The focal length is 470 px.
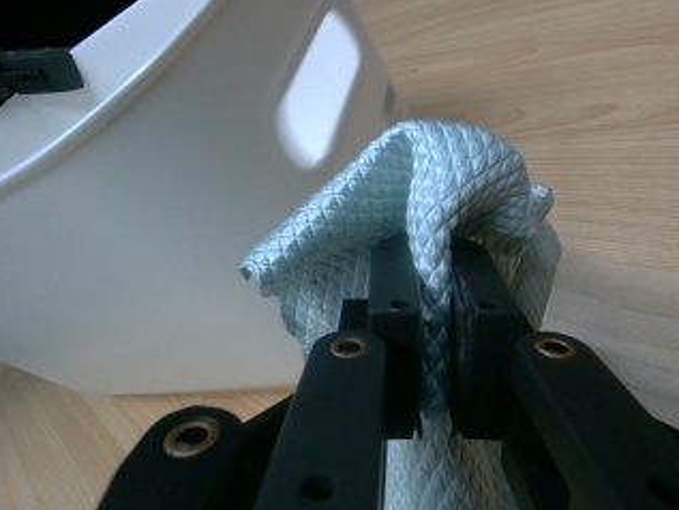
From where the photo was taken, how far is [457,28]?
371 mm

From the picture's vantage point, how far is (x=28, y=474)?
31.6cm

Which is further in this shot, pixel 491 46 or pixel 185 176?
pixel 491 46

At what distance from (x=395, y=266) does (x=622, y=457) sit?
0.050 metres

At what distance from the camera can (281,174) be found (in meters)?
0.170

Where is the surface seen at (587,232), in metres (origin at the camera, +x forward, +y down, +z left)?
(0.191, -0.010, -0.107)

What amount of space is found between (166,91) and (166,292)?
3.32 inches

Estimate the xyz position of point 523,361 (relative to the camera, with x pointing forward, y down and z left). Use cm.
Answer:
(6.6, 1.5, -2.7)

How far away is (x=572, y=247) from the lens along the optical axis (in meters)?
0.191

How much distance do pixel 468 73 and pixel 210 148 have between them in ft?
0.763

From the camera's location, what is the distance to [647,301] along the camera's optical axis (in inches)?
6.31

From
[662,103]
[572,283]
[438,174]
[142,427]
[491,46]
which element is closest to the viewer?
[438,174]

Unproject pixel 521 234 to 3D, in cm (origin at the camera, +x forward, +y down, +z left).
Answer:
(10.2, -0.5, -4.1)

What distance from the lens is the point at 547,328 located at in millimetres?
176

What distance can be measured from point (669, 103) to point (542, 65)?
0.297ft

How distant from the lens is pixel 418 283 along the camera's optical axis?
0.280ft

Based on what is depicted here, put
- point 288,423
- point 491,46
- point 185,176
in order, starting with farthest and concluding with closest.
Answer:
point 491,46, point 185,176, point 288,423

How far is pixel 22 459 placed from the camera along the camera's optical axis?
0.332m

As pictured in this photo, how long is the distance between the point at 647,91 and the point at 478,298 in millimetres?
215

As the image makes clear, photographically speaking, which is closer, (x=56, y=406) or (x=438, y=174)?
(x=438, y=174)

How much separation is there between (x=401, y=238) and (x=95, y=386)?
0.249 metres

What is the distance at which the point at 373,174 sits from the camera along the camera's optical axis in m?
0.098

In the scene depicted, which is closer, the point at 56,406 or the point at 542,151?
the point at 542,151
